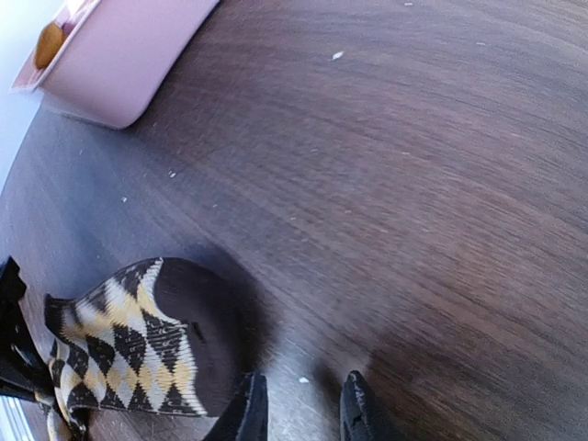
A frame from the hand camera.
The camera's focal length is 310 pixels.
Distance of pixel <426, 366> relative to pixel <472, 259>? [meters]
0.040 m
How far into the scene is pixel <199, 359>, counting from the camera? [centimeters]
11.8 cm
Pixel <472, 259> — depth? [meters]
0.096 m
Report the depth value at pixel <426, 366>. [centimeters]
9.2 cm
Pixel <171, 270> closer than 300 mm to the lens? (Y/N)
Y
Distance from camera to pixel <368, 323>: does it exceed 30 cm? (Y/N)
N
